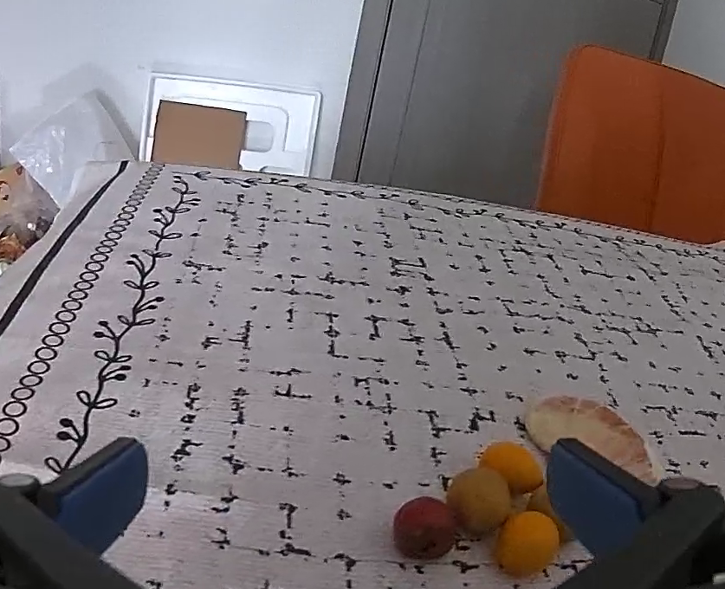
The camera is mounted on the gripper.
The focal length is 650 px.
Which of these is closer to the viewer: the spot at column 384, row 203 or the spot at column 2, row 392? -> Of the spot at column 384, row 203 and the spot at column 2, row 392, the one in front from the camera's view is the spot at column 2, row 392.
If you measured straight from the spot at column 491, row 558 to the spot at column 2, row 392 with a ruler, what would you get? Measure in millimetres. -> Straight-line distance, the spot at column 491, row 558 to the spot at column 2, row 392: 222 mm.
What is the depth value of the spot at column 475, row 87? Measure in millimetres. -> The spot at column 475, row 87 lies at roughly 1720 mm from the camera.
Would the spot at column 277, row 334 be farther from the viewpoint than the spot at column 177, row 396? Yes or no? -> Yes
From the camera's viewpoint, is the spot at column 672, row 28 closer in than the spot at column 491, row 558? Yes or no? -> No
